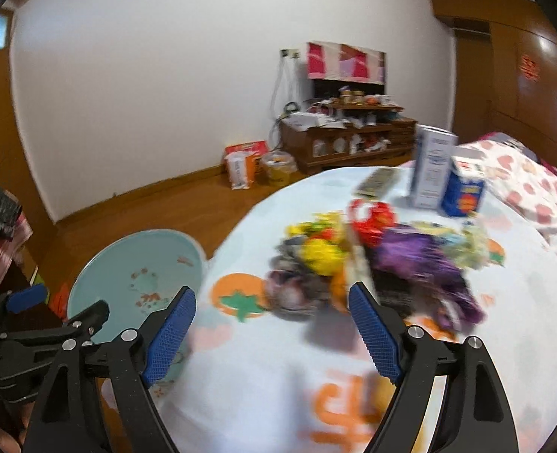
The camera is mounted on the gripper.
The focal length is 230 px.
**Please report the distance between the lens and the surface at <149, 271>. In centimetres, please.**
36.6

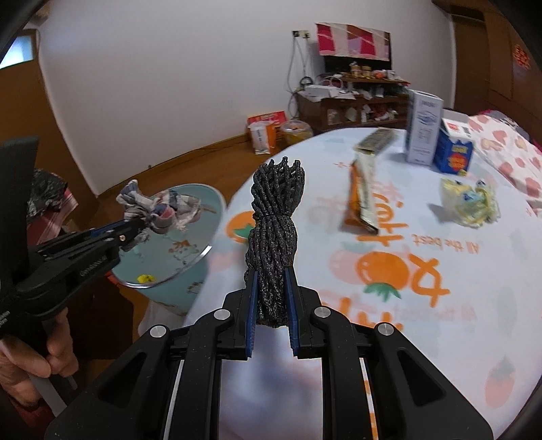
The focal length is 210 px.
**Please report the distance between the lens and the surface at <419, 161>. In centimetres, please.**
29.6

